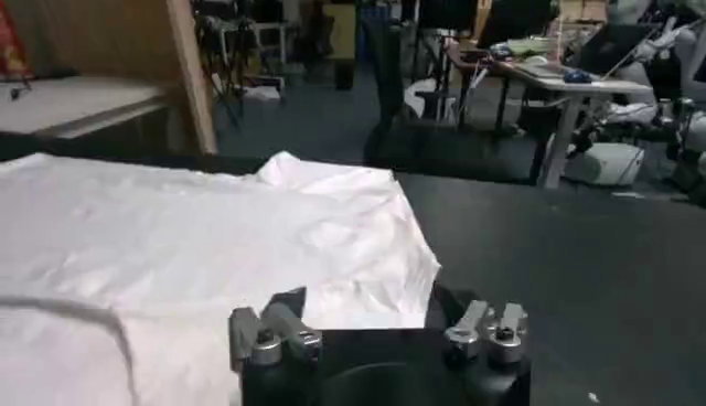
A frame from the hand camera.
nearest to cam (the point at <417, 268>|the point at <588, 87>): The point at <417, 268>.
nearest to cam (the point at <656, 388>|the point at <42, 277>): The point at <656, 388>.
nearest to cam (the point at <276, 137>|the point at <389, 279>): The point at <389, 279>.
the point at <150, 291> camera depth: 12 inches.
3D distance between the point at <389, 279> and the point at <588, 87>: 52 inches.
